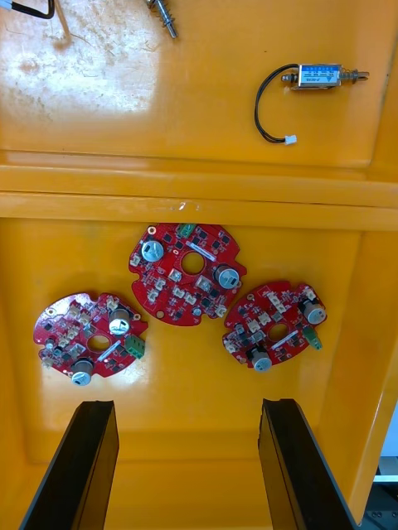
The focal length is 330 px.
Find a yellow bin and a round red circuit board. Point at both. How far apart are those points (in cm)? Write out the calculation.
Yellow bin: at (94, 127), depth ≈ 23.5 cm
Round red circuit board: at (250, 325), depth ≈ 27.8 cm
Offset across the image ≈ 19.4 cm
Depth offset = 27.8 - 23.5 = 4.3 cm
Total distance = √(offset across the image² + depth offset²) = √(19.4² + 4.3²) = 19.9 cm
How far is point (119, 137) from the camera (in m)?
0.238
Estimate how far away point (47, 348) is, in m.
0.273
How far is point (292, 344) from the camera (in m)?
0.299
